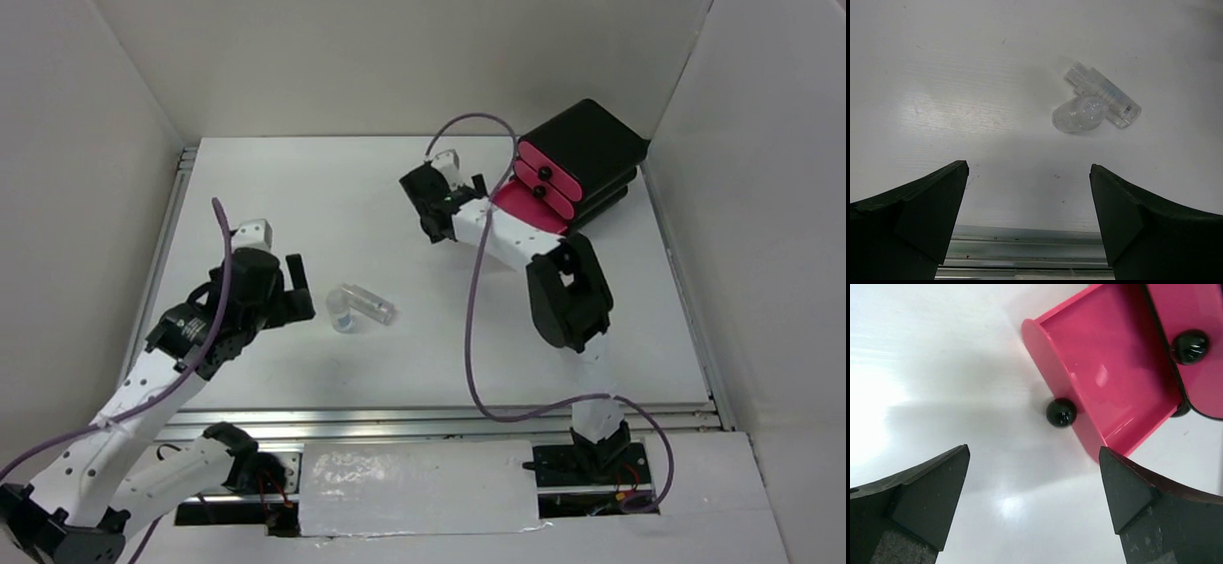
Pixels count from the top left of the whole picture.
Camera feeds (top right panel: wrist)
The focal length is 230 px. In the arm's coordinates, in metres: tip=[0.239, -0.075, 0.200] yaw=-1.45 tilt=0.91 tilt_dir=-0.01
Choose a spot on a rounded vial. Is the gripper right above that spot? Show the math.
Rounded vial: at (1079, 114)
Going straight down, the gripper lands at: (1011, 156)
Error right in the image: about 0.062 m
Error up in the image: about 0.048 m
Image right, in the arm's axes = (cos(yaw), sin(yaw)) = (cos(-1.45), sin(-1.45)) = (0.121, -0.993)
Image up, in the arm's axes = (-sin(yaw), cos(yaw)) = (0.993, 0.121)
Move = error right * image right + error up * image up = 0.062 * (0.121, -0.993) + 0.048 * (0.993, 0.121) = (0.055, -0.056) m
Goal = tip + move = (0.239, -0.075) + (0.055, -0.056) = (0.294, -0.131) m
Length of the move = sqrt(0.055^2 + (-0.056)^2) = 0.078 m
Lined up (within 0.02 m)? 0.078 >= 0.02, so no
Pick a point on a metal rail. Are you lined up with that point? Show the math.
Metal rail: at (1024, 239)
Going straight down, the gripper lands at: (1011, 156)
Error right in the image: about 0.024 m
Error up in the image: about -0.128 m
Image right, in the arm's axes = (cos(yaw), sin(yaw)) = (cos(-1.45), sin(-1.45)) = (0.121, -0.993)
Image up, in the arm's axes = (-sin(yaw), cos(yaw)) = (0.993, 0.121)
Move = error right * image right + error up * image up = 0.024 * (0.121, -0.993) + (-0.128) * (0.993, 0.121) = (-0.124, -0.039) m
Goal = tip + move = (0.239, -0.075) + (-0.124, -0.039) = (0.115, -0.114) m
Length of the move = sqrt((-0.124)^2 + (-0.039)^2) = 0.130 m
Lined up (within 0.02 m)? 0.130 >= 0.02, so no
